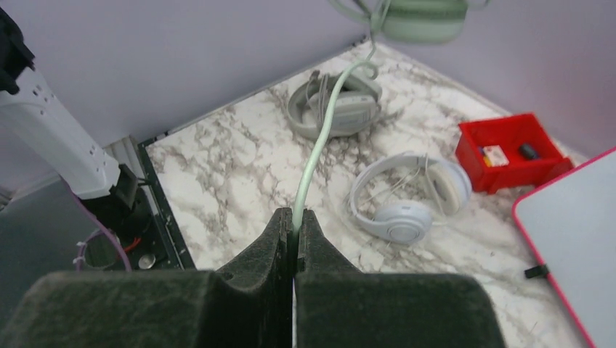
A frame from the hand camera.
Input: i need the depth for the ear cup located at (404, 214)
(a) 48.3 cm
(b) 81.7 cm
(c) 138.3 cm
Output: (a)
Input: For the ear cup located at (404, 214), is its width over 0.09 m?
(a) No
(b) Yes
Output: (a)
